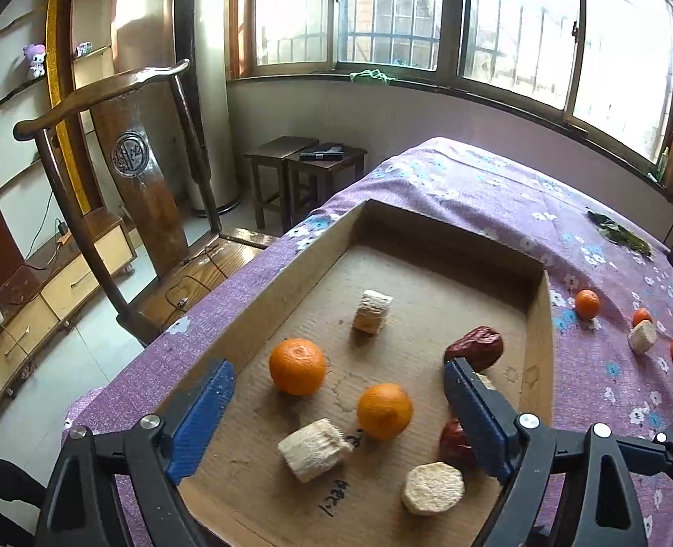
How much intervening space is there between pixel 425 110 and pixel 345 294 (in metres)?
1.265

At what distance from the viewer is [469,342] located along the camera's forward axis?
181 mm

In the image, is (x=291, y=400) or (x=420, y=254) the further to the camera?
(x=420, y=254)

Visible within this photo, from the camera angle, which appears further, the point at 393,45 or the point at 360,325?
the point at 393,45

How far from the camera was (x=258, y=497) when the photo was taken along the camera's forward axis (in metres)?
0.122

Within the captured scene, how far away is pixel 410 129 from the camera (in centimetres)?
124.8

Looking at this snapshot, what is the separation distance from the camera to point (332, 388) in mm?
179

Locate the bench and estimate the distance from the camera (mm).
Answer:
(266, 152), 1395 mm

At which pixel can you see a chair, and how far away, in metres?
[148,176], 0.525 metres

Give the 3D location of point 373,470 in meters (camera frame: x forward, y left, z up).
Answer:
(0.138, -0.021, -0.114)

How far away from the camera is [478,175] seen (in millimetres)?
499

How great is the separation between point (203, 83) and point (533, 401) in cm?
185.2

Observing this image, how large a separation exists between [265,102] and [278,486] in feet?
6.118

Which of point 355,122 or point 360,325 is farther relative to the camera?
point 355,122

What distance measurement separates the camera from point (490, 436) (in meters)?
0.066

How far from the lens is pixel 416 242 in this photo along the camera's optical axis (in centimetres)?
29.4

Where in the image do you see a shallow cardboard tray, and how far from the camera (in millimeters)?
(539, 321), 206 millimeters

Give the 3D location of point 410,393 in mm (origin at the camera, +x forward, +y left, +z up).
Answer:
(178, -50, -81)

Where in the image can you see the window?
(387,17)

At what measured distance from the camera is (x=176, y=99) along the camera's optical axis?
1.751ft

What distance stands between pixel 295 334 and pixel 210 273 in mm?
528
